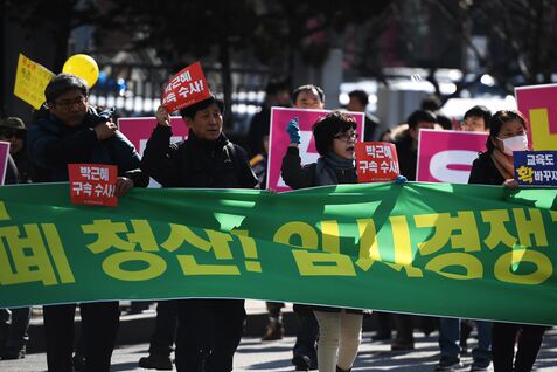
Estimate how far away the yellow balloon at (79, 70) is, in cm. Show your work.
Edges: (65, 61), (98, 79)
Actual span ≈ 26.0 cm
Span in pixels = √((98 - 65)² + (79 - 61)²) = 38 px
Focal length ≈ 2970 px
Depth = focal length × actual span / span in pixels = 2970 × 26.0 / 38 = 2032.1 cm
